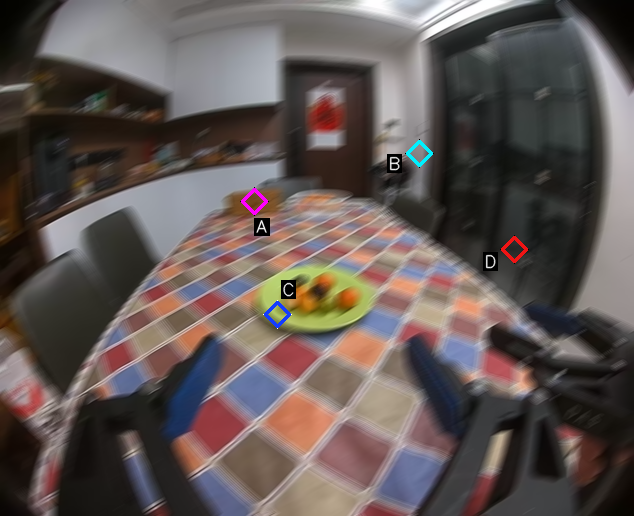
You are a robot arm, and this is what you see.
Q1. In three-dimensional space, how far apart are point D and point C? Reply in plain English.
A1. The Euclidean distance from point D to point C measures 1.498 m.

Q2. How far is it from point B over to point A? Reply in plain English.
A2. The direct distance between point B and point A works out to 1.703 m.

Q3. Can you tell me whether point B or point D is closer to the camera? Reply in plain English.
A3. Of point B and point D, the one in front from the camera's view is point D.

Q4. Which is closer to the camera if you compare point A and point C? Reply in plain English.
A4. The nearer to the camera, of point A and point C, is point C.

